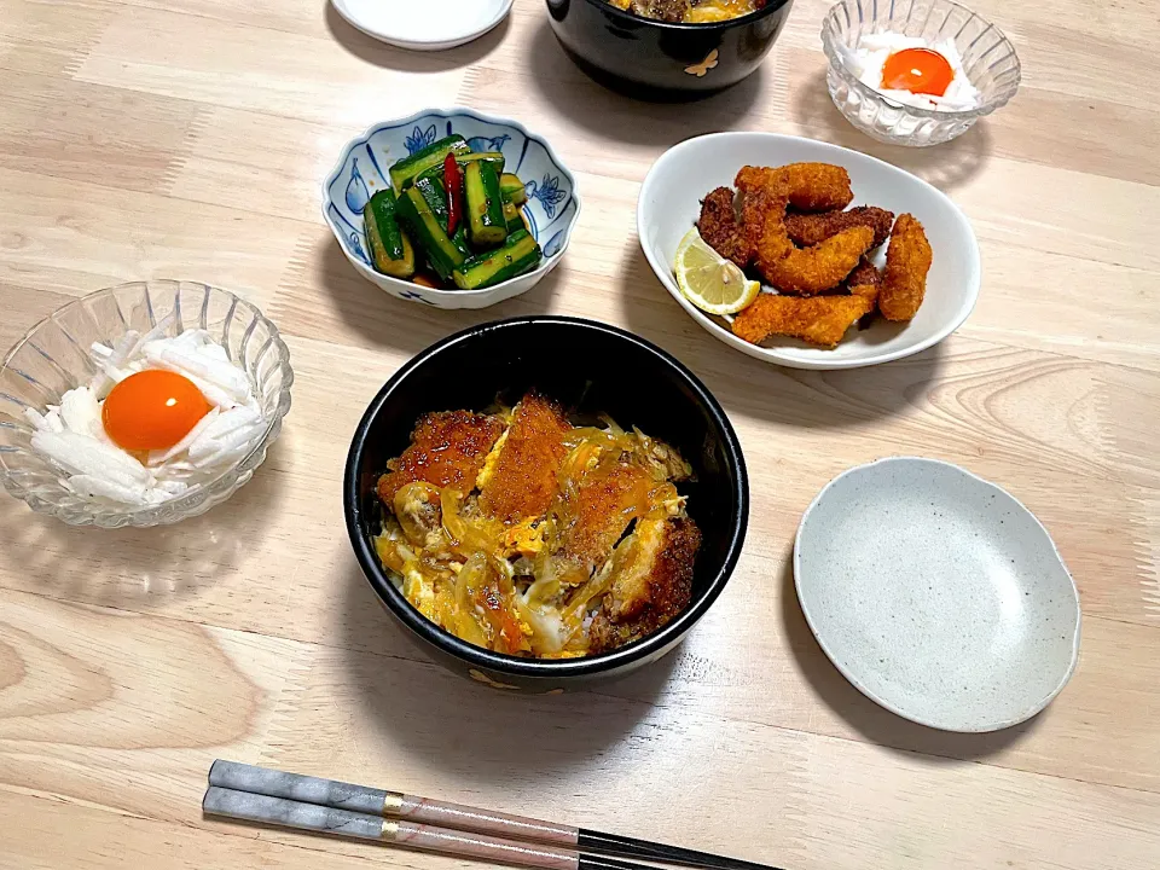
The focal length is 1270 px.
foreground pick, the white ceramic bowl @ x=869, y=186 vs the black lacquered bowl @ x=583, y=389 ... The black lacquered bowl.
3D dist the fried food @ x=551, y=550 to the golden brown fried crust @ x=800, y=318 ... 6.7 in.
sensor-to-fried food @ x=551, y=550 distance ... 18.9 in.
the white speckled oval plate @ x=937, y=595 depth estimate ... 20.6 in.
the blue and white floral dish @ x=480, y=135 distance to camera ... 23.8 in.
